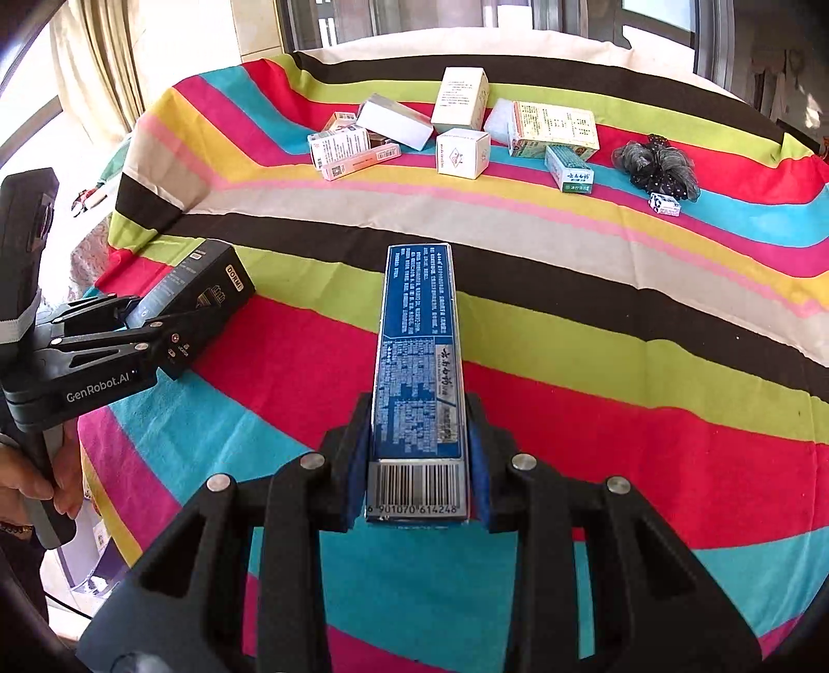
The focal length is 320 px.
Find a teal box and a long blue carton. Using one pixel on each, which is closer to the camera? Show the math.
Teal box: at (569, 170), depth ~ 23.5 cm
Long blue carton: at (418, 357), depth ~ 11.6 cm
Compare the depths: 11.6 < 23.5
Closer: long blue carton
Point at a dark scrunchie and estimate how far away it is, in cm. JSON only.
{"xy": [657, 164], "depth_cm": 23.6}
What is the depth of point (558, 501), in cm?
6.1
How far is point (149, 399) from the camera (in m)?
0.139
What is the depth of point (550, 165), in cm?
27.3
